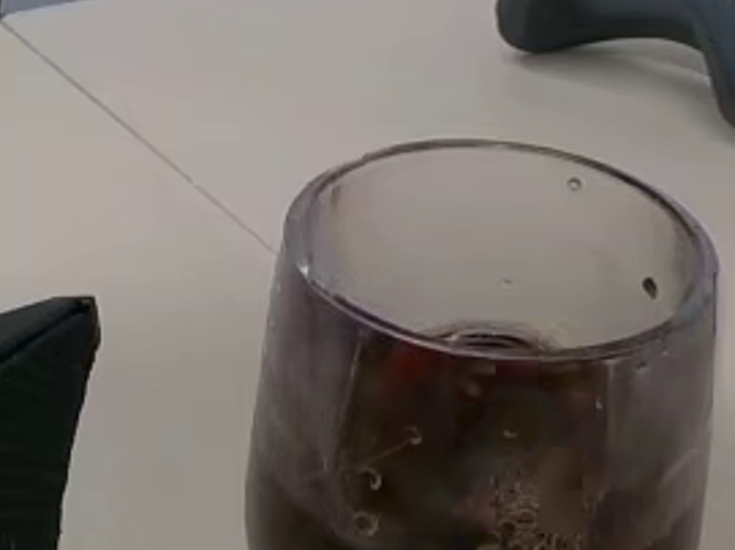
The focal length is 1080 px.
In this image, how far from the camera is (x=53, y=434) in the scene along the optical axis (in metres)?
0.089

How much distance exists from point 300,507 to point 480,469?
2.9cm

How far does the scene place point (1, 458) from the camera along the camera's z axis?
7.8 centimetres

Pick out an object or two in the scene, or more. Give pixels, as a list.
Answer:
- wine glass (480, 472)

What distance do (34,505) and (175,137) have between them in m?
0.492

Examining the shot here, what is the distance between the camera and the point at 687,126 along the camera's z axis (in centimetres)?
58.9

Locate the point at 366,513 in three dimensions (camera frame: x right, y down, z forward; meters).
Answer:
(0.000, 0.032, 0.144)

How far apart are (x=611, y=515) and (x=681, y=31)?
0.538m

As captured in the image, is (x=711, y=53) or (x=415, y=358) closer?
(x=415, y=358)

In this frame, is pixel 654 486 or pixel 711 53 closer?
pixel 654 486

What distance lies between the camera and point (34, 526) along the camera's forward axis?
0.084 m

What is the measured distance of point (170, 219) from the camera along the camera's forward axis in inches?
19.39

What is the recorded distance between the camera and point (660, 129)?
58.5 centimetres

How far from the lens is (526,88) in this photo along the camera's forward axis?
2.049 feet

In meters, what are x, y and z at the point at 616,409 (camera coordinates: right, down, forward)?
(0.032, 0.017, 0.138)

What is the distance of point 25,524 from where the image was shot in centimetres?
8.3

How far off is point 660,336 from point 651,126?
1.554ft
